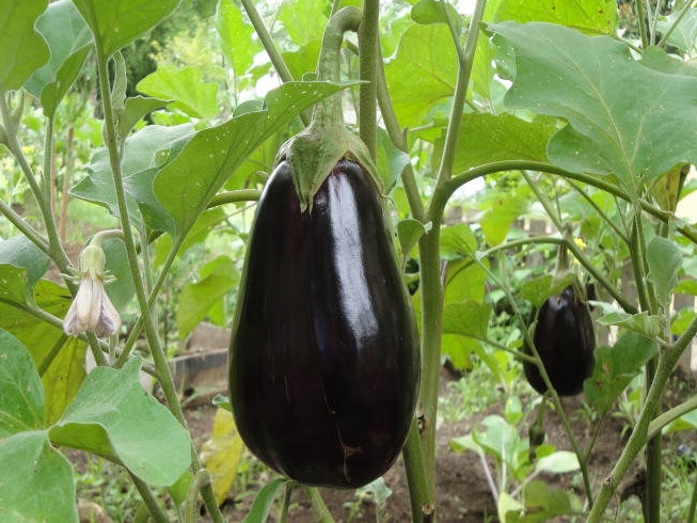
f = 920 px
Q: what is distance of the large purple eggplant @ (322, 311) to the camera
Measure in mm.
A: 451 millimetres
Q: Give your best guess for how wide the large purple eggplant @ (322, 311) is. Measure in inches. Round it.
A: 3 inches
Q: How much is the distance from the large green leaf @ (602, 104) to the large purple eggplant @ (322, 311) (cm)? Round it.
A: 21 centimetres
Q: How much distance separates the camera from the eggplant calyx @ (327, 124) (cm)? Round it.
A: 49 centimetres
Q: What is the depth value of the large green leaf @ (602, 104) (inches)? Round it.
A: 21 inches
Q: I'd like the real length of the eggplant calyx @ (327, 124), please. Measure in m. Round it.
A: 0.11 metres
